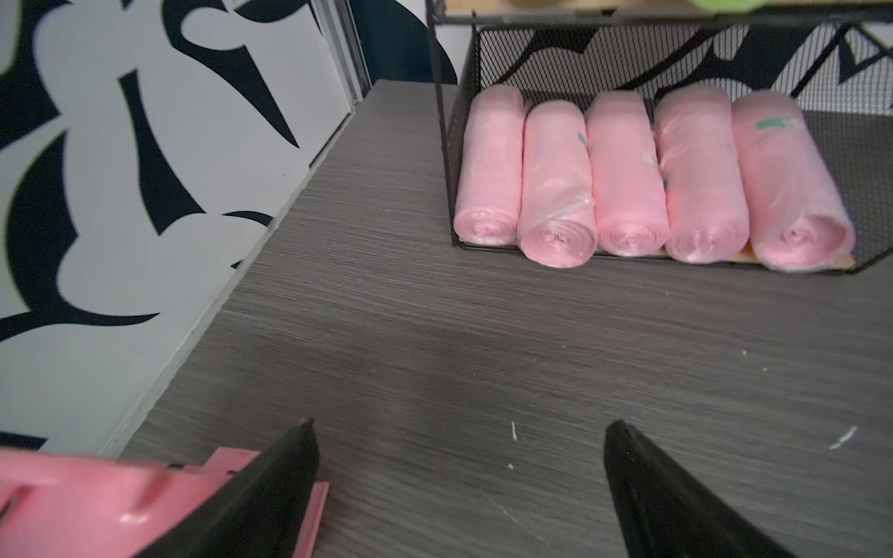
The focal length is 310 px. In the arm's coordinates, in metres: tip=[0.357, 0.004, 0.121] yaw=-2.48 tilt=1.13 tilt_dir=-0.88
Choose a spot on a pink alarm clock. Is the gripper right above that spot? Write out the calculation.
Pink alarm clock: pixel (96, 502)
Where the gripper would land: (465, 482)
Offset right in the image ≈ -0.096 m
Offset up in the image ≈ -0.014 m
Image right, in the arm's axes = (cos(yaw), sin(yaw)) = (cos(-2.48), sin(-2.48)) = (-0.789, -0.614)
Image up, in the arm's axes = (-sin(yaw), cos(yaw)) = (0.614, -0.789)
Move = offset right * image right + offset up * image up = -0.096 * (-0.789, -0.614) + (-0.014) * (0.614, -0.789) = (0.067, 0.070) m
Target = tip + move = (0.357, 0.004) + (0.067, 0.070) = (0.424, 0.074) m
Length of the move = sqrt(0.067^2 + 0.070^2) = 0.097 m
Lined up (within 0.02 m)? 0.097 >= 0.02, so no
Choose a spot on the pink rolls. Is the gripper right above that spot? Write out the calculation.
Pink rolls: pixel (629, 178)
Where the gripper would land: (465, 482)
Offset right in the image ≈ 0.123 m
Offset up in the image ≈ 0.166 m
Image right, in the arm's axes = (cos(yaw), sin(yaw)) = (cos(-2.48), sin(-2.48)) = (-0.789, -0.614)
Image up, in the arm's axes = (-sin(yaw), cos(yaw)) = (0.614, -0.789)
Move = offset right * image right + offset up * image up = 0.123 * (-0.789, -0.614) + 0.166 * (0.614, -0.789) = (0.005, -0.206) m
Target = tip + move = (0.357, 0.004) + (0.005, -0.206) = (0.362, -0.202) m
Length of the move = sqrt(0.005^2 + (-0.206)^2) = 0.206 m
Lined up (within 0.02 m)? 0.206 >= 0.02, so no
